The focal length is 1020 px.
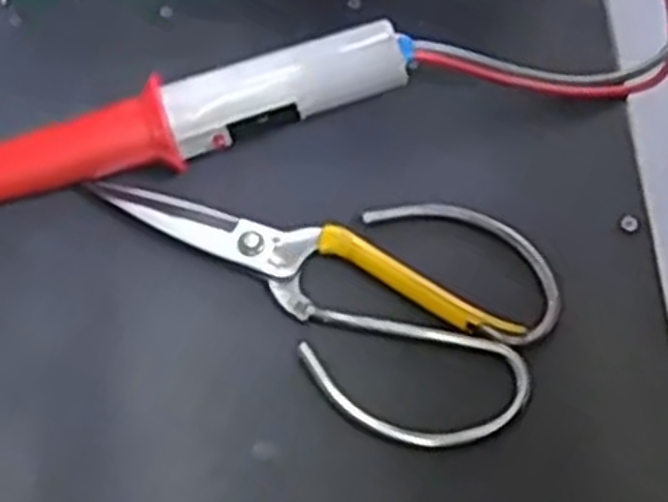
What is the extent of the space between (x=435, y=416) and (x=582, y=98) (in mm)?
163

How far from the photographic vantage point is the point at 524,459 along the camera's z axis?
39.2cm

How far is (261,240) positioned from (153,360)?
2.66 inches

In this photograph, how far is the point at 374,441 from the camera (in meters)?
0.397

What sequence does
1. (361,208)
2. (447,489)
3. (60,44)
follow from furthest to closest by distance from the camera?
(60,44) → (361,208) → (447,489)

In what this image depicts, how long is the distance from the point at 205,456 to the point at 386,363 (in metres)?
0.080

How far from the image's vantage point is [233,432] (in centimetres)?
39.7

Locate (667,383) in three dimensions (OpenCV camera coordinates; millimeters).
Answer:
(129, 51, 405)

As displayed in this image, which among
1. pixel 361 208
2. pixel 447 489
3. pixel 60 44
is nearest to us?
pixel 447 489

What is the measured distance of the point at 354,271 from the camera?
43.0 cm

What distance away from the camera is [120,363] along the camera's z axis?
41.0 centimetres

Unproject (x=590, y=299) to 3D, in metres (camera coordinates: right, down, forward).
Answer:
(0.104, 0.019, 0.422)

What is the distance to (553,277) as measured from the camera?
16.75 inches

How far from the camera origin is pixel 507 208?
17.39 inches

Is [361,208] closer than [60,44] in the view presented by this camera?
Yes

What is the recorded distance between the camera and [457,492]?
38.9cm

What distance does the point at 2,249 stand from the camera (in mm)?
438

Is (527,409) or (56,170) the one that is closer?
(527,409)

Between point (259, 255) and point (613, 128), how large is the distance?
169 millimetres

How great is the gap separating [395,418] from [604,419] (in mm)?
79

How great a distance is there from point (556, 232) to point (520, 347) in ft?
0.184

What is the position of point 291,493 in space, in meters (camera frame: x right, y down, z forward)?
(-0.016, 0.092, 0.390)

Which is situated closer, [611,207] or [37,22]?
[611,207]
